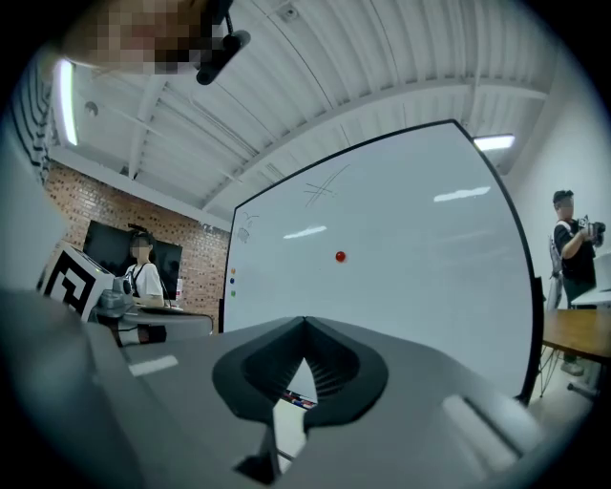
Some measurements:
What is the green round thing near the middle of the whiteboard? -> The round thing near the middle of the whiteboard is red, not green.
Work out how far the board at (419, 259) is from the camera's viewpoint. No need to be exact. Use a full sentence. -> Looking through the camera, the board at (419, 259) is about 302 millimeters away.
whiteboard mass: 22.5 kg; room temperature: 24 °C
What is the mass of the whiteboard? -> 22.5 kg
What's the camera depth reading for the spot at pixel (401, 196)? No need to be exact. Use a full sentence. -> Looking through the camera, the spot at pixel (401, 196) is about 365 millimeters away.
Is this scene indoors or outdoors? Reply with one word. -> Indoors
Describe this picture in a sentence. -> A fisheye view past a dark gripper shows a large whiteboard in a room, with one person on the left and another holding a camera on the right.
